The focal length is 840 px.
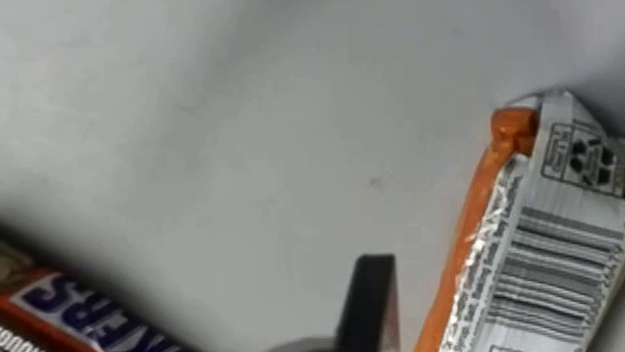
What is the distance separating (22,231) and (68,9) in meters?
0.066

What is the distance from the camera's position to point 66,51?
21.9 centimetres

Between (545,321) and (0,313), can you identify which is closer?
(545,321)

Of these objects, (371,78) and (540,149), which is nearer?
(540,149)

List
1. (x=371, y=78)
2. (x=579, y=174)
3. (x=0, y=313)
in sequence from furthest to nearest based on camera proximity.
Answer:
(x=0, y=313) → (x=371, y=78) → (x=579, y=174)

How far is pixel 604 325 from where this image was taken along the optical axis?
0.218 m

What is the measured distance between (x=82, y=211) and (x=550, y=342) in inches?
5.06

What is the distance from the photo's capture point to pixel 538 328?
19.5 cm

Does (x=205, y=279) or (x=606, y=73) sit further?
(x=205, y=279)

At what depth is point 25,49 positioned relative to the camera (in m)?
0.221

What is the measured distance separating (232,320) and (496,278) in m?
0.085

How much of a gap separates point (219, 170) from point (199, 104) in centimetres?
1.8

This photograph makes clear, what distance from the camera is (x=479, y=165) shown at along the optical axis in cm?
19.9

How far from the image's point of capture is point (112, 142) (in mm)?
228

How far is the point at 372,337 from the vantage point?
124 mm

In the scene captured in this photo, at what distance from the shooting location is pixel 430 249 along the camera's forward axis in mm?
223

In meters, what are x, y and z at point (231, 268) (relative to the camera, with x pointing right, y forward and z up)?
(-0.021, 0.238, -0.026)

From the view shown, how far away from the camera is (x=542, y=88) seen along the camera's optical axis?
19.7cm

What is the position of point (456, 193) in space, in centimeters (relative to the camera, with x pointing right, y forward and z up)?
(3.7, 21.4, -0.4)

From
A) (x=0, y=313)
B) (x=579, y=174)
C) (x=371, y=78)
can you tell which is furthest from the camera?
(x=0, y=313)

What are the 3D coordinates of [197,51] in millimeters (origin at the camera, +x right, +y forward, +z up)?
(-27, 212, 30)

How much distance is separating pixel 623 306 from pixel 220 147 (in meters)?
0.114
